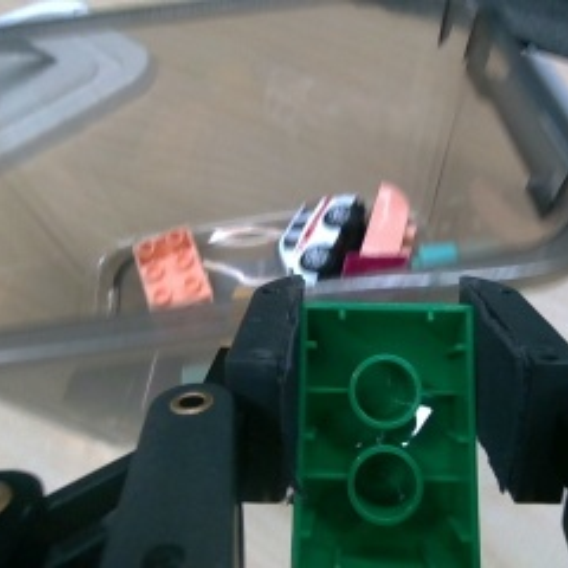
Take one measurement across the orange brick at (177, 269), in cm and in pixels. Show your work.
Real span: about 3.3 cm
Endpoints: (142, 281), (203, 261)
Span in the image = sqrt((203 - 142)^2 + (281 - 261)^2) = 64 px
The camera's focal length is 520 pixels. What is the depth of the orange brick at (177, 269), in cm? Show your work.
Distance = focal length * real span / span in the image = 520 * 3.3 / 64 = 26.8 cm
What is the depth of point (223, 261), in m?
0.302
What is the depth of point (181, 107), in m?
0.255
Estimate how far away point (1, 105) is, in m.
0.226
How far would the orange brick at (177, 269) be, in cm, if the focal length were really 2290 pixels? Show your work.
Distance = focal length * real span / span in the image = 2290 * 3.3 / 64 = 118.1 cm
